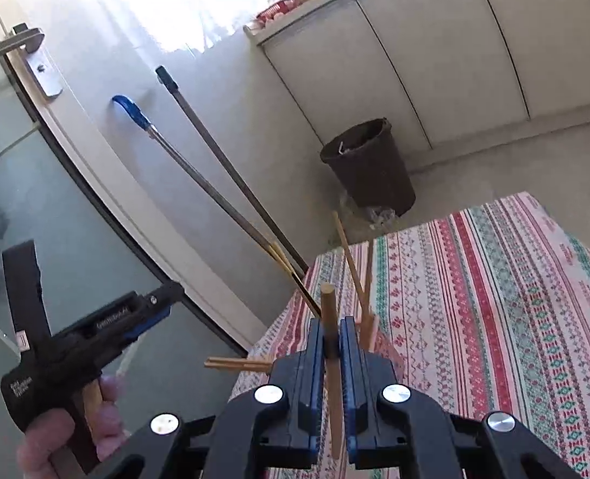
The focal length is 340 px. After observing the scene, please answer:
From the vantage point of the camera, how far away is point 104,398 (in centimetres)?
18.7

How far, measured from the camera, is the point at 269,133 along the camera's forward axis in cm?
106.5

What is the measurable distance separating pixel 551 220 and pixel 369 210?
2.281 ft

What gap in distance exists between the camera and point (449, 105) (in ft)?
3.36

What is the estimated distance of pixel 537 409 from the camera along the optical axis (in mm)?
245

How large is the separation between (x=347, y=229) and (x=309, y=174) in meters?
0.25

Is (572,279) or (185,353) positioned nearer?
(572,279)

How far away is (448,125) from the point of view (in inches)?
42.32

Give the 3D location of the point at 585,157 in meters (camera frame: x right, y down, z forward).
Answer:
(0.921, -0.276, 0.749)

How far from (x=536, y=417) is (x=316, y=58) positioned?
1.20 meters

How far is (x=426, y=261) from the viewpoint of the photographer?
50.4 cm

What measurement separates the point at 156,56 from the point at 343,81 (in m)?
0.66

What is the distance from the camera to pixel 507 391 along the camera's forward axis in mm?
283

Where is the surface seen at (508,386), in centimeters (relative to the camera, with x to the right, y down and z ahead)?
(23.0, 16.2, 28.7)

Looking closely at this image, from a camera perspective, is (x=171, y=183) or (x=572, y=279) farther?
(x=171, y=183)

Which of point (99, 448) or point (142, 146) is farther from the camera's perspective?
point (142, 146)

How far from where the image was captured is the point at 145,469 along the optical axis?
49 millimetres
